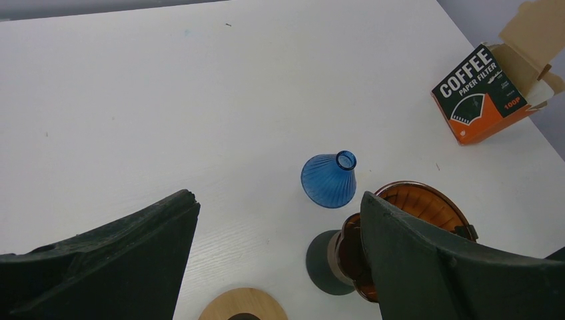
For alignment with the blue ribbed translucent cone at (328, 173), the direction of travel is right.
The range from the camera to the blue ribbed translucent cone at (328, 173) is 42.7 centimetres.
